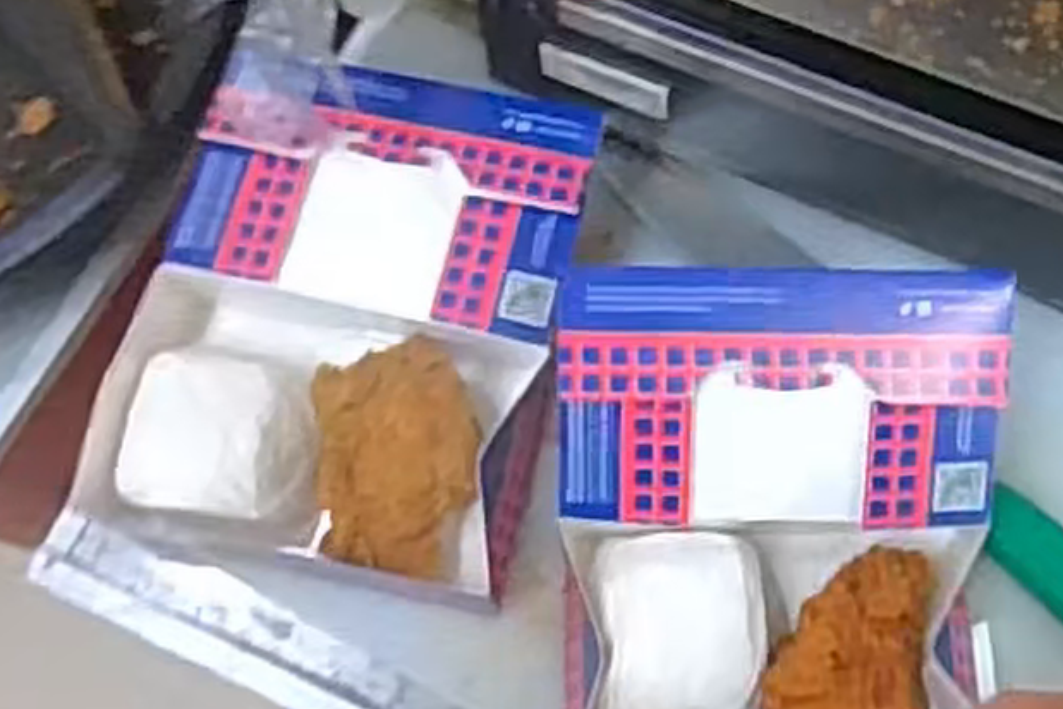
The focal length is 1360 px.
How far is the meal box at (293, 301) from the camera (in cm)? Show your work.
Edge pixels: (384, 70), (292, 561)
Physical size ≈ 22.0 cm
Size in the image = √((384 − 292)² + (561 − 70)²) = 500 px
Depth = focal length × physical size / size in the image = 1360 × 22.0 / 500 = 59.8 cm
